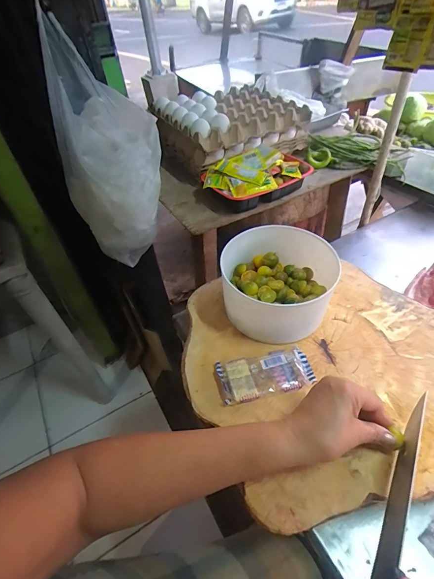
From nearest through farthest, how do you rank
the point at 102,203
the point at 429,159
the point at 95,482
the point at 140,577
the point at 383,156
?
the point at 95,482, the point at 140,577, the point at 102,203, the point at 383,156, the point at 429,159

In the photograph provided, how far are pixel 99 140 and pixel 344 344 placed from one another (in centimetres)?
56.1

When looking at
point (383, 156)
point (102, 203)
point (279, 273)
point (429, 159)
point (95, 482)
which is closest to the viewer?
point (95, 482)

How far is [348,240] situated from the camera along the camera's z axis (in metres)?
0.785

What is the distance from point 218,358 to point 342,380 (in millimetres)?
172

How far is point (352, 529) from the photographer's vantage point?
39.2 cm

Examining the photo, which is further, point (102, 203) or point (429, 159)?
point (429, 159)

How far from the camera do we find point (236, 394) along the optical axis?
0.409 m

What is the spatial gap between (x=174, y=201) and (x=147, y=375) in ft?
2.836

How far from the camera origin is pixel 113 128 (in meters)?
0.593

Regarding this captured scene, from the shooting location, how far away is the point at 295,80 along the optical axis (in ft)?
3.414

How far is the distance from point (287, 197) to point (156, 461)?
553 mm

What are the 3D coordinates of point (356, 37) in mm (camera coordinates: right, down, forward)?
(443, -800, 1003)

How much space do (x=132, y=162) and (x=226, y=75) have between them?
172.1 cm

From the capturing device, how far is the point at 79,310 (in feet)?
3.974

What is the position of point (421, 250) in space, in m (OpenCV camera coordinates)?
(0.483, -0.093, 0.750)

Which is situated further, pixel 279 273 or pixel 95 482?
pixel 279 273

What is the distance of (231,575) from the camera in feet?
1.217

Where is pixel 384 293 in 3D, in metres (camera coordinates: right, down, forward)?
(0.278, 0.007, 0.529)

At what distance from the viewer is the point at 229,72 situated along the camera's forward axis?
6.267ft

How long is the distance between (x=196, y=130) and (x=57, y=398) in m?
1.190

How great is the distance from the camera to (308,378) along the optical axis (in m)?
0.417

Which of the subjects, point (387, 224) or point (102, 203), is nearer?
point (102, 203)
